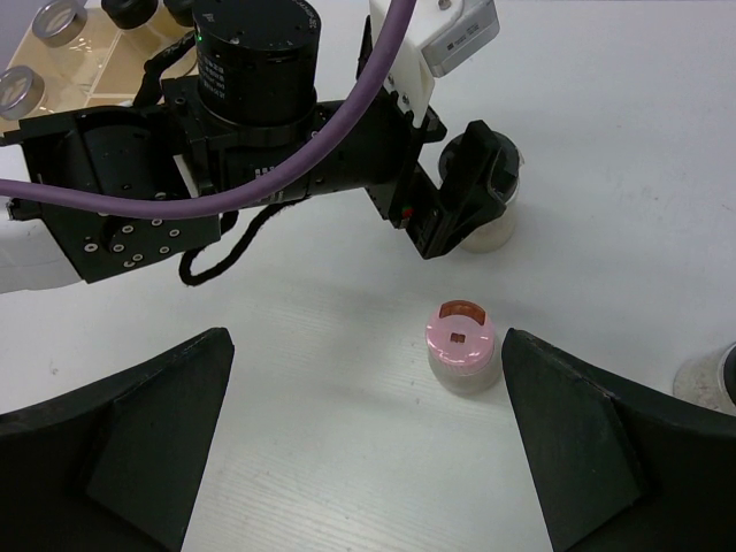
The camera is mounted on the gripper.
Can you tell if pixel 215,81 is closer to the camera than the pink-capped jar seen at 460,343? Yes.
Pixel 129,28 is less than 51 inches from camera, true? Yes.
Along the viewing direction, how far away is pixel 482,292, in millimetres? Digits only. 418
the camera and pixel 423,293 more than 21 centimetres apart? Yes.
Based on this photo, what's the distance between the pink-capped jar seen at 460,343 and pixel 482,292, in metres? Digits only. 0.126
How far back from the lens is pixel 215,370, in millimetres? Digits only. 137
